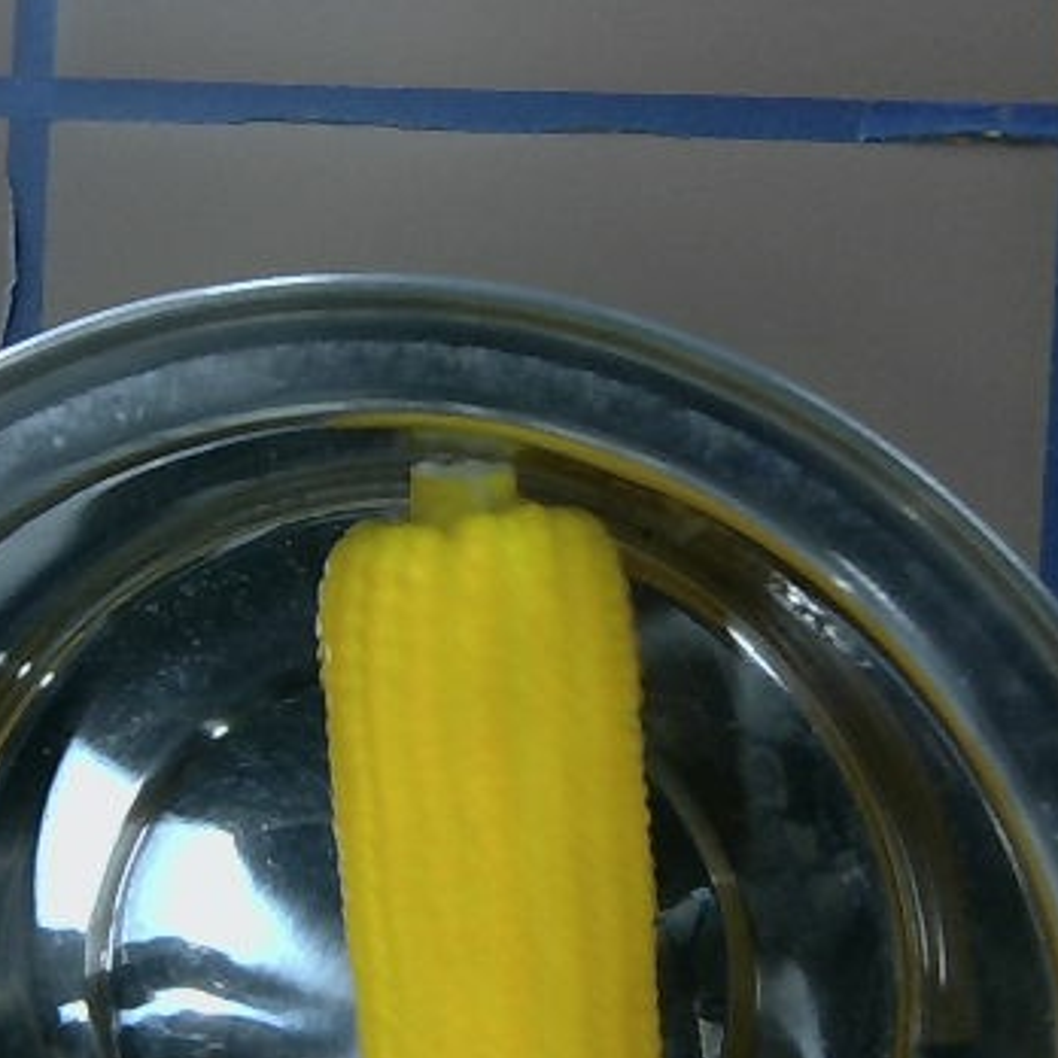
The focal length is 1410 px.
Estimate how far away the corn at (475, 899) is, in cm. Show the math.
Physical size ≈ 5.3 cm
Edges: (344, 910), (654, 886)
Apparent size = √((654 − 344)² + (910 − 886)²) = 311 px
Depth = focal length × physical size ÷ apparent size = 1410 × 5.3 ÷ 311 = 24.0 cm
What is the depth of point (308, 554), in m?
0.28
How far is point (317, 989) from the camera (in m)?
0.30
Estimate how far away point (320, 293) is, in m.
0.19
